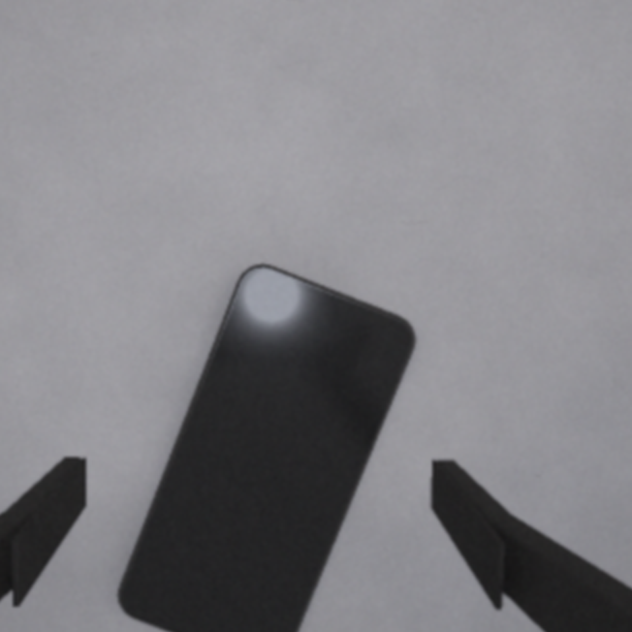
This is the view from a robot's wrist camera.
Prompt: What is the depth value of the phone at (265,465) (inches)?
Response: The depth is 8.3 in.

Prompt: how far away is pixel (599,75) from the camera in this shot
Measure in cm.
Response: About 21.1 cm from the camera.

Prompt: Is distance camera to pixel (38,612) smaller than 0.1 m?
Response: nope

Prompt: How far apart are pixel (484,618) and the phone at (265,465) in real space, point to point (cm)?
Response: 10.9 cm or so.

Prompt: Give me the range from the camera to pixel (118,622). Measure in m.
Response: Somewhere near 0.221 m.

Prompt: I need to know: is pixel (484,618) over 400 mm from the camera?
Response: nope

